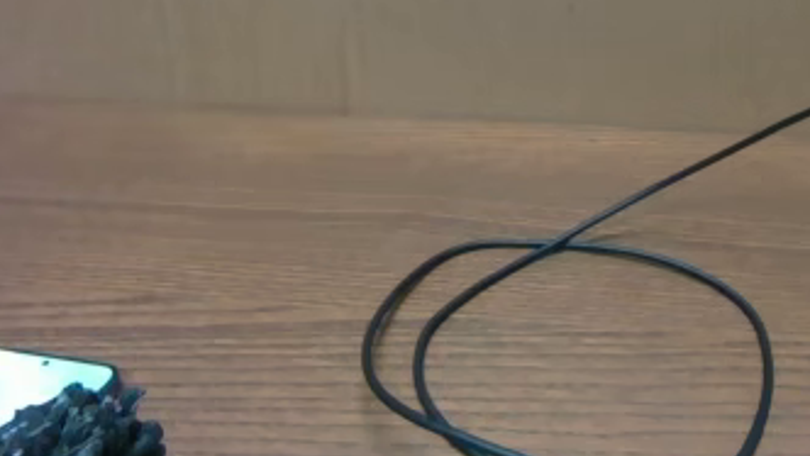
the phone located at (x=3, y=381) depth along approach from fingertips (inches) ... 8
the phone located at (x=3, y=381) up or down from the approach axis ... down
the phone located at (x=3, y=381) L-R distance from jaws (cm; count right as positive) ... -23
